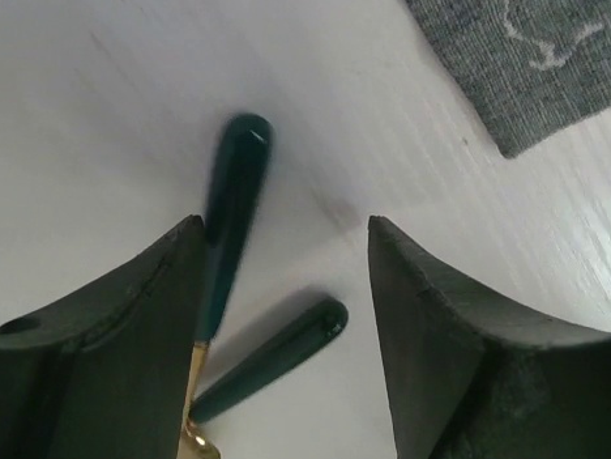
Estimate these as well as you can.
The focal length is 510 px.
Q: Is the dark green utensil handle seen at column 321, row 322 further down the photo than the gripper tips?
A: Yes.
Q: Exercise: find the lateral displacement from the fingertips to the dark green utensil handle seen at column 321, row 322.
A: Probably 1.2 cm to the right.
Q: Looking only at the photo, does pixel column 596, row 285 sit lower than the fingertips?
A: Yes.
